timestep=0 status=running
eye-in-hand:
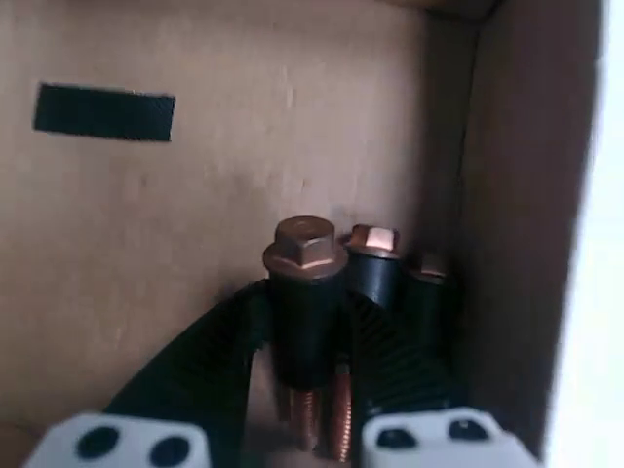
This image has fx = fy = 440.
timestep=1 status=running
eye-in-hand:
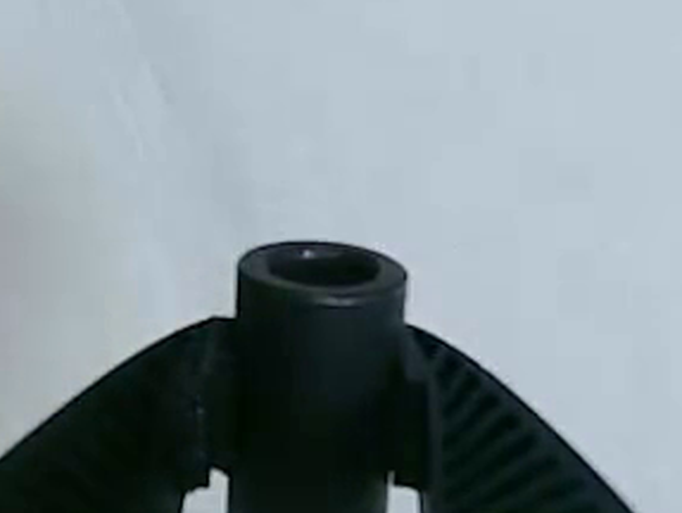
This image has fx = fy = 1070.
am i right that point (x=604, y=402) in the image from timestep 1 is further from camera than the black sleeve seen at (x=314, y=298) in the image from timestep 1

Yes.

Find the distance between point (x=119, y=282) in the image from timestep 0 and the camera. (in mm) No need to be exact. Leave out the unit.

151

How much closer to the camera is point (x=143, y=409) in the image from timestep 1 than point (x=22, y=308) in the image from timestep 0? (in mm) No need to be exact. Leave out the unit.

33

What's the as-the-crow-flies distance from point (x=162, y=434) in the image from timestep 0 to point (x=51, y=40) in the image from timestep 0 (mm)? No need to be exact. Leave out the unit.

155

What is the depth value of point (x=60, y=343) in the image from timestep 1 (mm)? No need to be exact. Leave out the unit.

256

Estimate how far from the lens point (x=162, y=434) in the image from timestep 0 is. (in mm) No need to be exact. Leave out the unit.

74

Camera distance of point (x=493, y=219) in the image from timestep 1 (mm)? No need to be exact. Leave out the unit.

249

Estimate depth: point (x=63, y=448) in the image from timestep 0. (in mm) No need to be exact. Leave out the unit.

70

